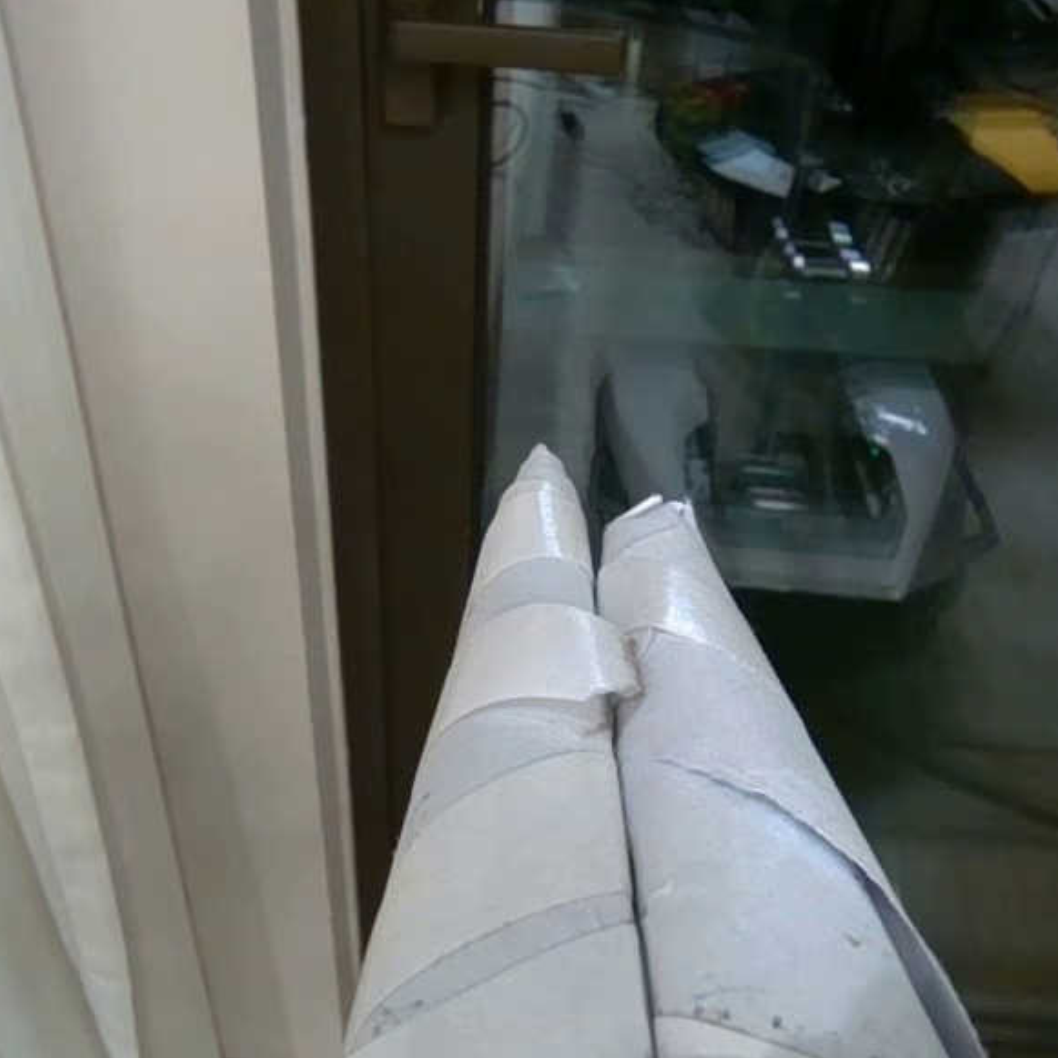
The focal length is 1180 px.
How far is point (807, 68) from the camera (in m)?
0.63
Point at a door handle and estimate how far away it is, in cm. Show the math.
Pixel: (427, 44)
Endpoints: (385, 46), (625, 46)
Span in pixels = 625 − 385 = 240 px
Real span ≈ 11.8 cm
Depth = focal length × real span ÷ span in pixels = 1180 × 11.8 ÷ 240 = 58.0 cm
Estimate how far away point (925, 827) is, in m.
1.06
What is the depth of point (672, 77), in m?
0.64
